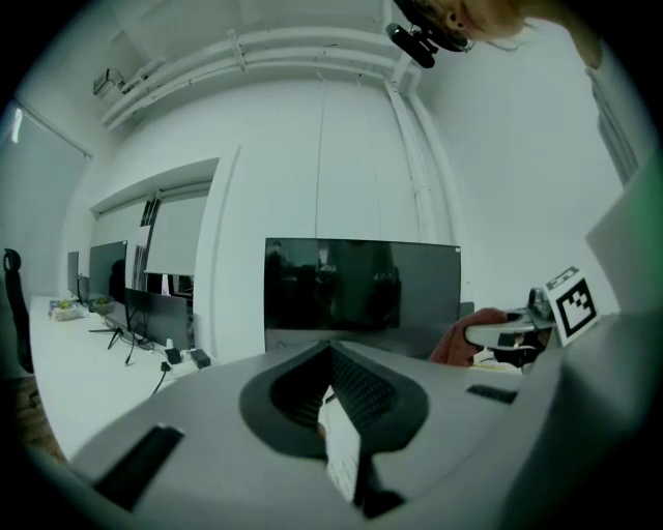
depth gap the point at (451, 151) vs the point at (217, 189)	19.2 centimeters
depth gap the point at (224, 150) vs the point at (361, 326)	27.0 centimeters
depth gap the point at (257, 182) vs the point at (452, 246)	25.5 centimeters
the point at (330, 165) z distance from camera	73.2 centimeters
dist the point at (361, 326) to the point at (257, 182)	79.2 centimeters
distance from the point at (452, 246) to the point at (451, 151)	101.7 centimeters
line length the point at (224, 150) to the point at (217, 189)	28.6 centimeters
